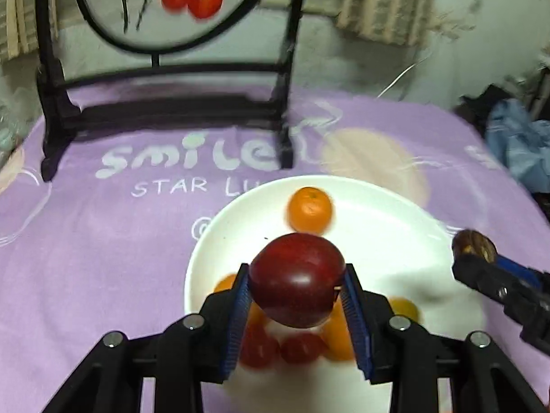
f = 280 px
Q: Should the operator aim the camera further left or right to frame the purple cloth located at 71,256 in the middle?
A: left
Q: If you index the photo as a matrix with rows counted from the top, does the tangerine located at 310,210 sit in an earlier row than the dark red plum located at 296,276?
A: yes
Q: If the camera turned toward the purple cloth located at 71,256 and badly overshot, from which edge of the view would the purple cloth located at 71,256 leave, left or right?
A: right
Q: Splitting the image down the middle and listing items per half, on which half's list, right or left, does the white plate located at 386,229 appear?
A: right
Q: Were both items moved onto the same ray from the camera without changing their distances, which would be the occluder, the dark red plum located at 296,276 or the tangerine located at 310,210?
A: the dark red plum
